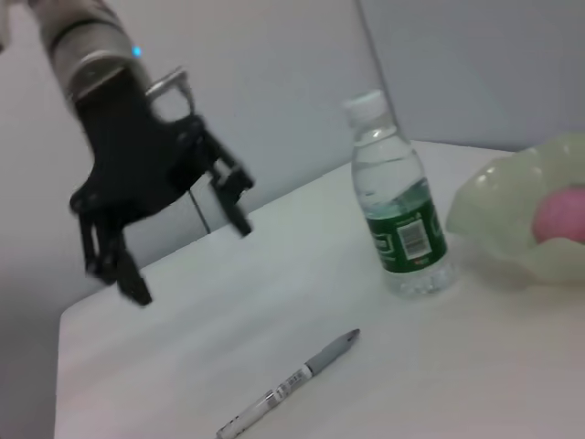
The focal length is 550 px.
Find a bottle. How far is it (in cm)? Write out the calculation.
Position in the image: (390, 185)
Opposite edges: (362, 95), (424, 293)
Apparent size = √((424 - 362)² + (293 - 95)²) = 207 px
True size ≈ 17.5 cm
Depth = focal length × true size / apparent size = 550 × 17.5 / 207 = 46.5 cm
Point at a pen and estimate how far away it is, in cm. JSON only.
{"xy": [340, 347], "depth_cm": 44.4}
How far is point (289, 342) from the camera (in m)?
0.493
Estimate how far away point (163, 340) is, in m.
0.588
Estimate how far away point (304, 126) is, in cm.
88.9
